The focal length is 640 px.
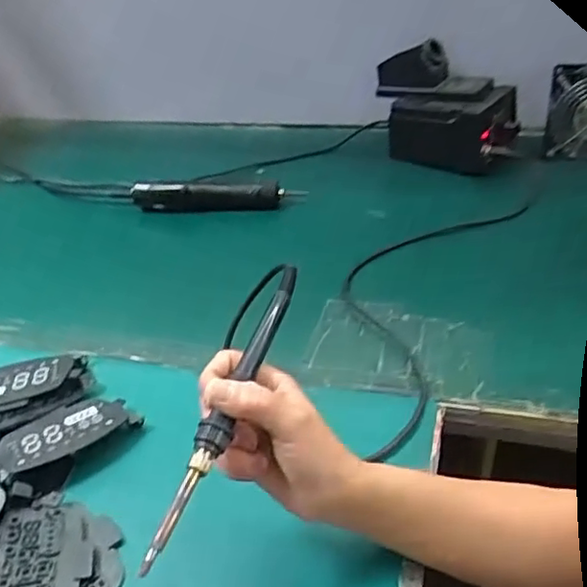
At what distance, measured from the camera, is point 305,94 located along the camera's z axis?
51.86 inches

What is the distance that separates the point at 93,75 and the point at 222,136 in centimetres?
39.3

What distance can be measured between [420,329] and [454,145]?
0.331 meters

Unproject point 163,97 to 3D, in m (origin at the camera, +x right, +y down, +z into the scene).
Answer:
(-0.273, -0.412, 1.336)

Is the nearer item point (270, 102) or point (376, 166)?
point (376, 166)

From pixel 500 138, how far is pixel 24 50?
0.916m

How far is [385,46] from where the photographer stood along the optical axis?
126.5 centimetres

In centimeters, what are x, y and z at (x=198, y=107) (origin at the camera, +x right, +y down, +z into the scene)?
(-20.7, -40.2, 137.5)

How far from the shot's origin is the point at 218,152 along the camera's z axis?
104.7 cm

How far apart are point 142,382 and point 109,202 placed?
1.261 ft

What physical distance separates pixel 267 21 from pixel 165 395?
721mm

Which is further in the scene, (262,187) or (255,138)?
(255,138)

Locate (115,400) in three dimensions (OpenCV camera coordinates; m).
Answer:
(-0.156, 0.094, 0.559)

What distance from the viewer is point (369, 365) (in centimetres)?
58.9

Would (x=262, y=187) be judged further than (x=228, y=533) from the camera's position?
Yes

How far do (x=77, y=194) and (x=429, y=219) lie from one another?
0.495 m

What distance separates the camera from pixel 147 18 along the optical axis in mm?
1055

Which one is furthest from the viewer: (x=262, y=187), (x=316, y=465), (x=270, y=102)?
(x=270, y=102)

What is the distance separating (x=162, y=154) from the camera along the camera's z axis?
1069 mm

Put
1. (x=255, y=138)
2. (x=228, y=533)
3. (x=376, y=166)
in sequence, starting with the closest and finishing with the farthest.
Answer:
(x=228, y=533)
(x=376, y=166)
(x=255, y=138)

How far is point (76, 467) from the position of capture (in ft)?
1.673

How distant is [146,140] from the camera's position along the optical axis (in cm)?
106.2

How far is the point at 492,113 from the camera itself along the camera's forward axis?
824 mm
